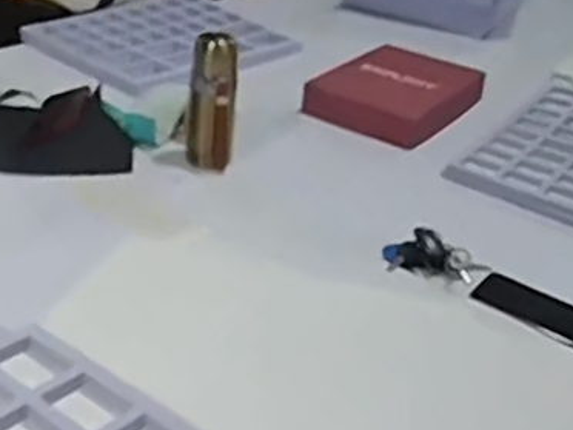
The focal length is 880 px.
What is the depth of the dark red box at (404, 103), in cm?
152.7
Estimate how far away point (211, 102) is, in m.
1.23
